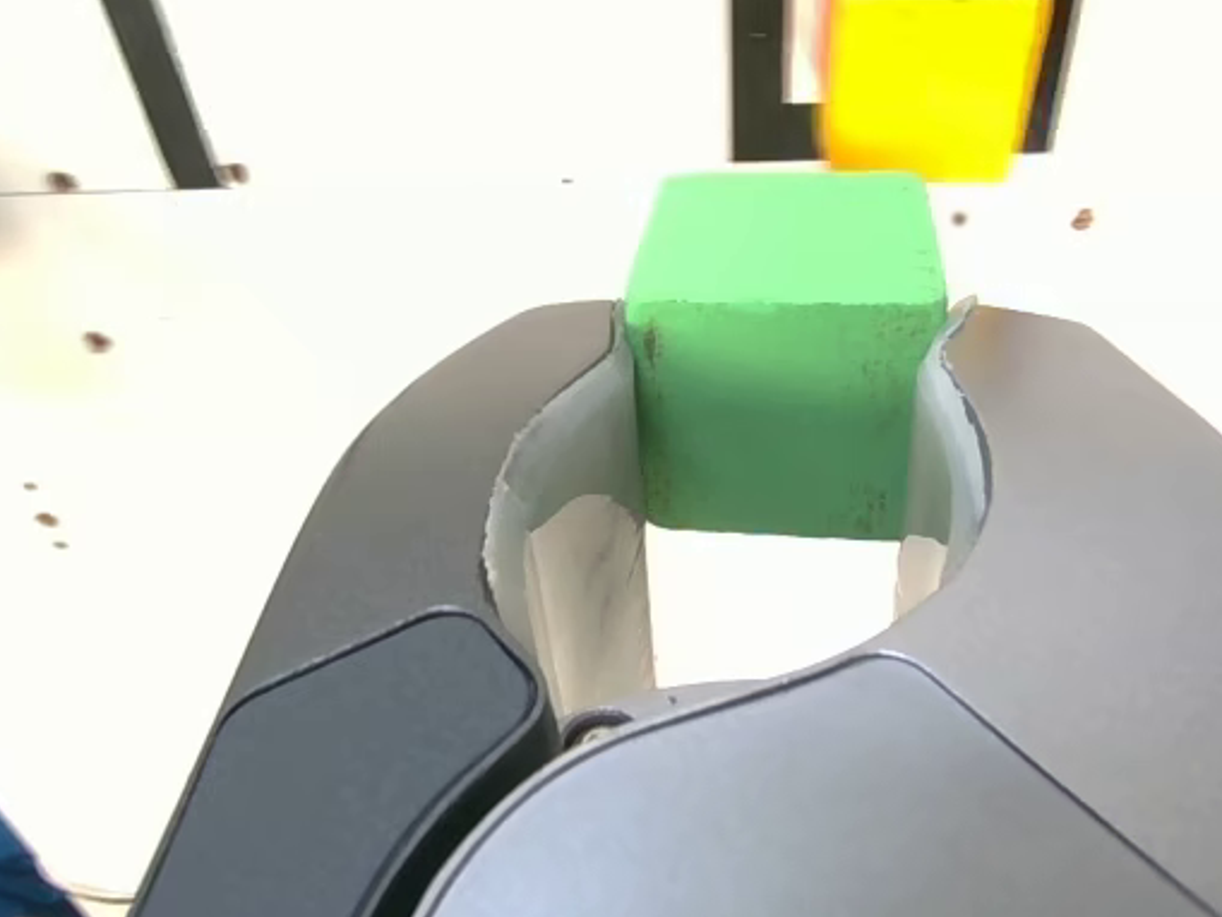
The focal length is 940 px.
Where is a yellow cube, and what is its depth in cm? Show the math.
Pixel: (935, 32)
Endpoints: (824, 59), (1038, 70)
Size in pixels = √((1038 − 824)² + (70 − 59)²) = 214 px
Real size ≈ 4.4 cm
Distance from the camera = focal length × real size / size in pixels = 940 × 4.4 / 214 = 19.3 cm
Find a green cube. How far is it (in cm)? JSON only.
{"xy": [807, 397], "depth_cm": 11.0}
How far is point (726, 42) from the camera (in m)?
0.274
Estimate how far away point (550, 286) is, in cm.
32.9
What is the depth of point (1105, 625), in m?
0.063
